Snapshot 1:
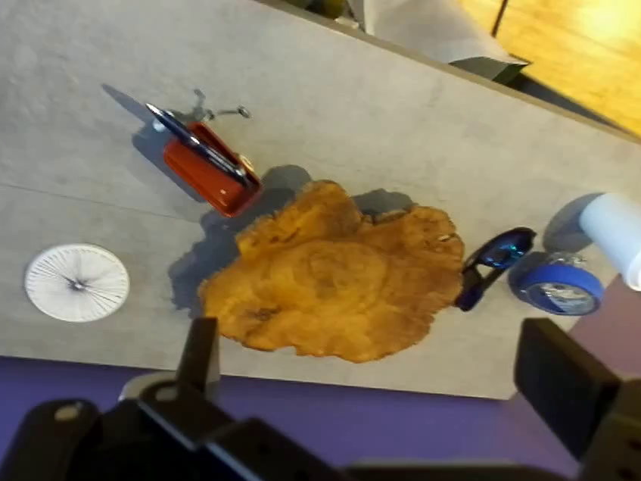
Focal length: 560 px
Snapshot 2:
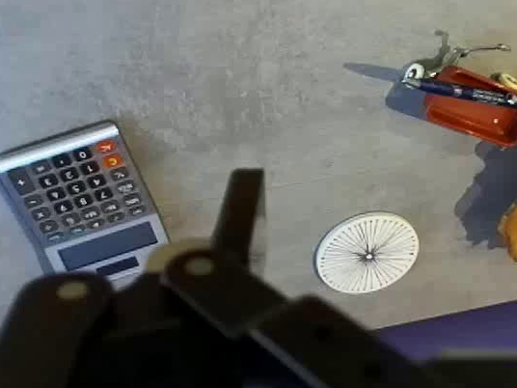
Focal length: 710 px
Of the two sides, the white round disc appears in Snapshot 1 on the left.
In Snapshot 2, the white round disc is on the right.
